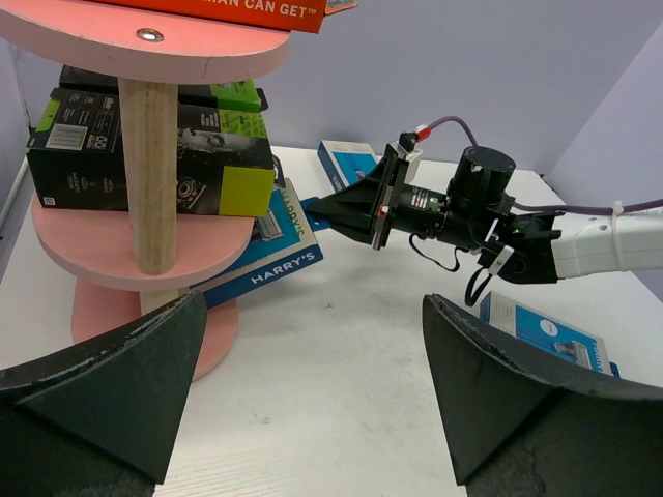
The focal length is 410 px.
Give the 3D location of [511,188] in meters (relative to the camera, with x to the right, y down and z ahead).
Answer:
(0.440, -0.155, 0.980)

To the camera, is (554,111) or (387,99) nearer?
(387,99)

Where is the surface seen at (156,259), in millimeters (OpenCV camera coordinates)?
(-125, 4, 294)

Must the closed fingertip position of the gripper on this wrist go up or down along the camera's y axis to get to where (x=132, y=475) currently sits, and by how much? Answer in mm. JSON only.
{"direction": "down", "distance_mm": 34}

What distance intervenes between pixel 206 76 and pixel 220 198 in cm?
15.0

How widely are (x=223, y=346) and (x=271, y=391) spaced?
7.7cm

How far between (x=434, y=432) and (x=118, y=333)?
0.465 metres

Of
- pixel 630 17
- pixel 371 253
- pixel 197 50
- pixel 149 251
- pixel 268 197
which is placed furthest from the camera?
pixel 630 17

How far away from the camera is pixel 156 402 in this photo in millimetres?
106

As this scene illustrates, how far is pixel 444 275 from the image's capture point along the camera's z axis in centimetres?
69.0

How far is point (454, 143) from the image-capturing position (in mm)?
959

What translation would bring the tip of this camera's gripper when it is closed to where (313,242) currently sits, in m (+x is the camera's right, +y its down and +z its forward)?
(-0.012, -0.028, 0.297)

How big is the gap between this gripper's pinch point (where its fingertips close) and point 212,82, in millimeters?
140

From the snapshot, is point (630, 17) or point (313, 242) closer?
point (313, 242)

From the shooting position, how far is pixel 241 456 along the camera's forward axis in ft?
1.351

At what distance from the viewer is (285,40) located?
25.1 centimetres

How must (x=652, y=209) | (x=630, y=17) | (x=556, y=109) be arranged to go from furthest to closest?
(x=556, y=109) → (x=630, y=17) → (x=652, y=209)

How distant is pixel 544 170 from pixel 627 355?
599 mm

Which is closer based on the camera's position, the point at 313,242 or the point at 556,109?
the point at 313,242

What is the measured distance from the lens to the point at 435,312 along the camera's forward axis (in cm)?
13.2

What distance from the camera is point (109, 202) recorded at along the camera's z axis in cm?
32.9

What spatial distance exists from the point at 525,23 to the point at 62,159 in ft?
2.741

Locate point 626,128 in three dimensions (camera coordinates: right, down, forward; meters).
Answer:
(0.678, -0.284, 0.919)

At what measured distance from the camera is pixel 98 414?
8.0 cm

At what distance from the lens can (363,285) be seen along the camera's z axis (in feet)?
2.052

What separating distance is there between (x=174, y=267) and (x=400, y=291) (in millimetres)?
401

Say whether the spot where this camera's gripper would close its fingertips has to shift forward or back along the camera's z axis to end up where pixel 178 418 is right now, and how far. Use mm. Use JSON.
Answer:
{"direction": "back", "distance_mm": 26}
